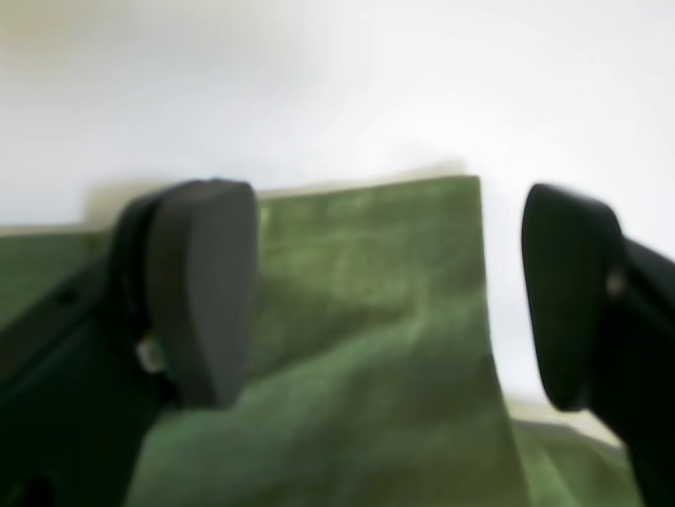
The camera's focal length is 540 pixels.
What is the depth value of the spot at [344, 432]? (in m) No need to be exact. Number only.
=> 0.18
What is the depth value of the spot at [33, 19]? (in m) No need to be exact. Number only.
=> 0.17
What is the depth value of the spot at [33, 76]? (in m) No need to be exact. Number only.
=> 0.18
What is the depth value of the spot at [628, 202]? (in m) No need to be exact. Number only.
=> 0.19
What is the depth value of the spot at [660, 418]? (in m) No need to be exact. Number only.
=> 0.07
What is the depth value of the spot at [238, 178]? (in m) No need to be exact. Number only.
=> 0.18
